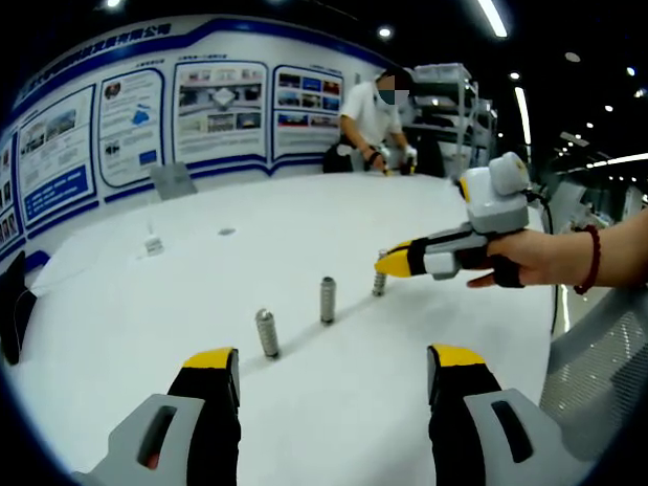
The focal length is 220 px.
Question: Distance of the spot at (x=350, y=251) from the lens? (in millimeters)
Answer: 397 mm

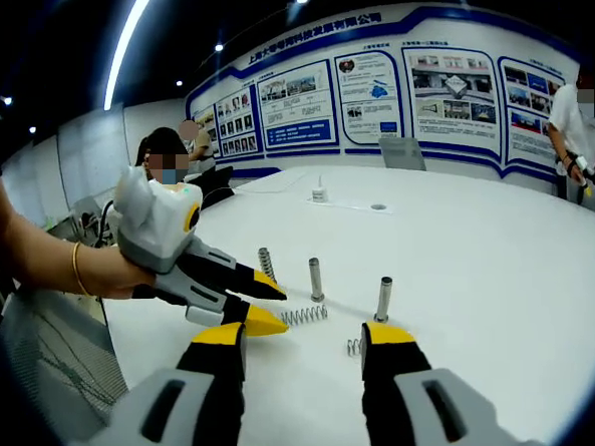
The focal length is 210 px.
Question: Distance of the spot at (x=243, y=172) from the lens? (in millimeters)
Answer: 3520 mm

